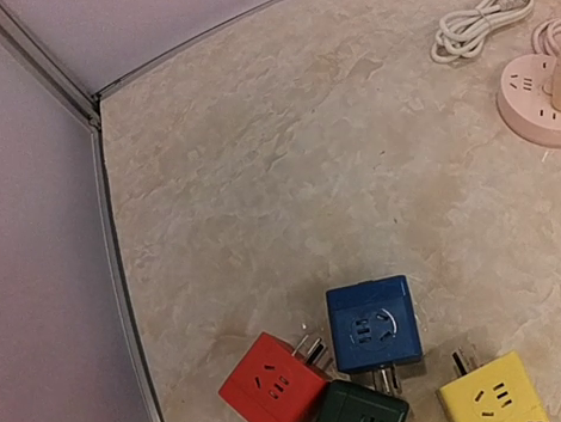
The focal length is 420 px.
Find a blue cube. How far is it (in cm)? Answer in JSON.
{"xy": [374, 326], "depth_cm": 28.5}
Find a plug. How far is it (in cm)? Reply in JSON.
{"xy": [276, 386], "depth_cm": 28.4}
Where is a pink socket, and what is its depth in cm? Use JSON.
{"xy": [525, 108], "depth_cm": 35.6}
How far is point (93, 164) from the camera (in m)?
0.53
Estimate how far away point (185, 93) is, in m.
0.48
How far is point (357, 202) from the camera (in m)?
0.39
